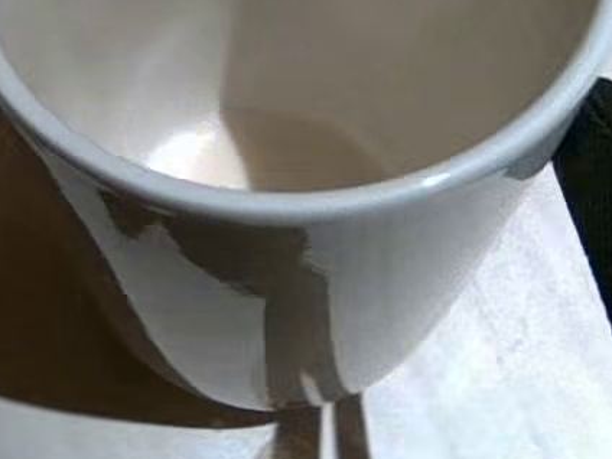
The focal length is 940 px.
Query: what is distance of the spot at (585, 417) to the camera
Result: 8.3 inches
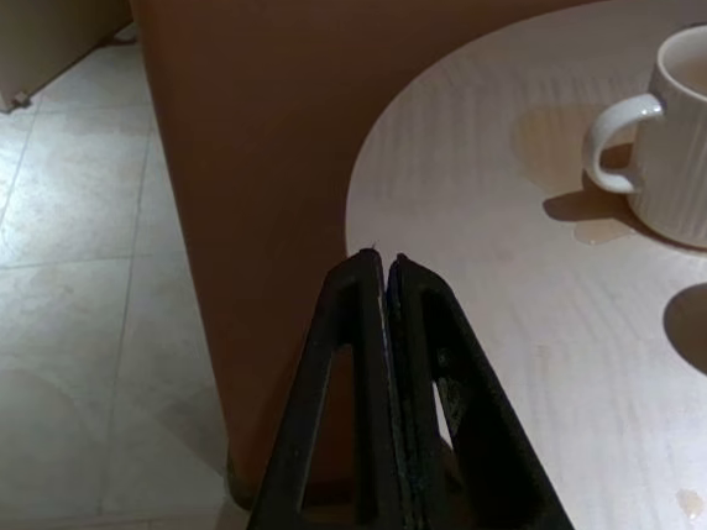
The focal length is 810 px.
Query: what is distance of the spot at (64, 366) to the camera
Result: 56.3 inches
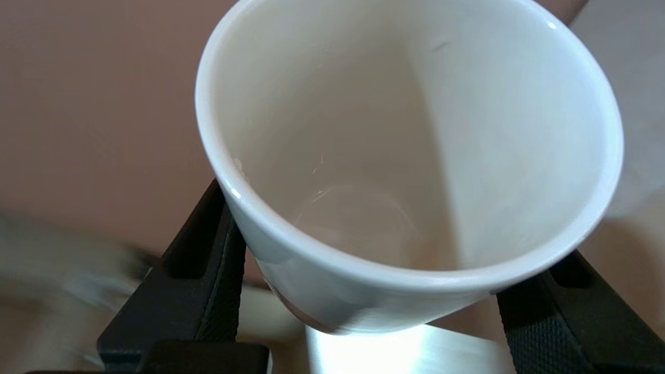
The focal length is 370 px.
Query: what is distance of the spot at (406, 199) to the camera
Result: 6.6 inches
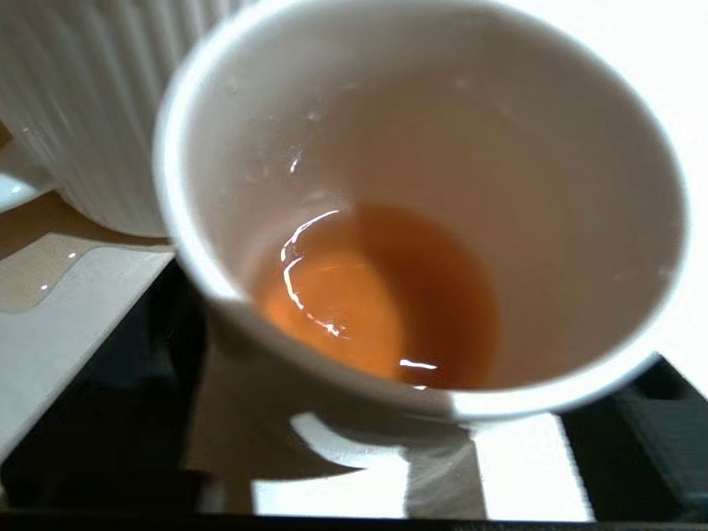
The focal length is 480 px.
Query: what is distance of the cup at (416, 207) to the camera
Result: 6.2 inches
